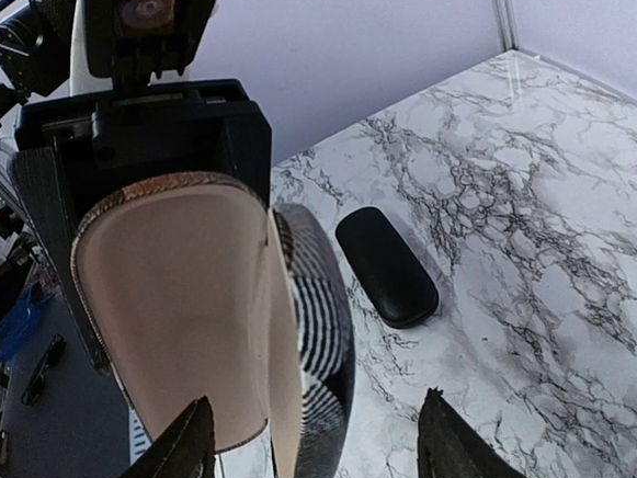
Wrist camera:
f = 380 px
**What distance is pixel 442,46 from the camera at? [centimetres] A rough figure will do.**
Measured from the camera, pixel 442,46 is 65 centimetres away.

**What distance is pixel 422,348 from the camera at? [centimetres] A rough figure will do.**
Measured from the camera, pixel 422,348 is 33 centimetres away.

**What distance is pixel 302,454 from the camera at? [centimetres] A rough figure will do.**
Measured from the camera, pixel 302,454 is 8 centimetres away.

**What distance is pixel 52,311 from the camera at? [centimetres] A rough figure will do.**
Measured from the camera, pixel 52,311 is 63 centimetres away.

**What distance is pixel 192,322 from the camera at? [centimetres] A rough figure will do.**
Measured from the camera, pixel 192,322 is 10 centimetres away.

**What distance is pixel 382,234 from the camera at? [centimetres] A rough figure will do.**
Measured from the camera, pixel 382,234 is 40 centimetres away.

